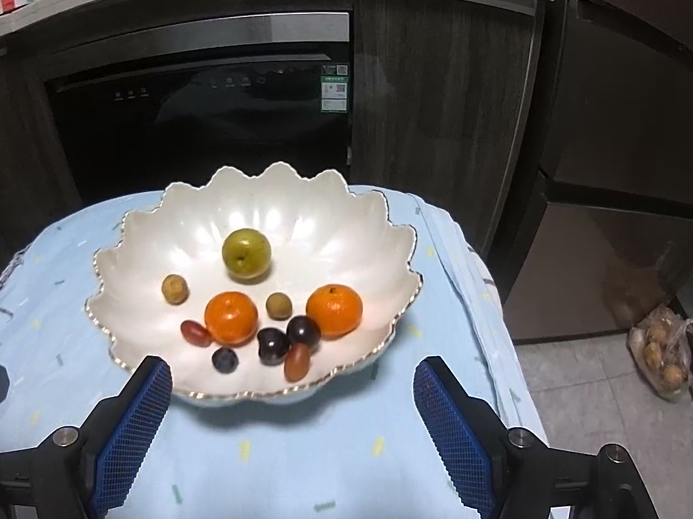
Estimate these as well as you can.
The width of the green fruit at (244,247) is 1.8in.
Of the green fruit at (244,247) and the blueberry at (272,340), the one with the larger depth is the green fruit.
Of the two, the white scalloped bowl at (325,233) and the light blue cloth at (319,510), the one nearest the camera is the light blue cloth.
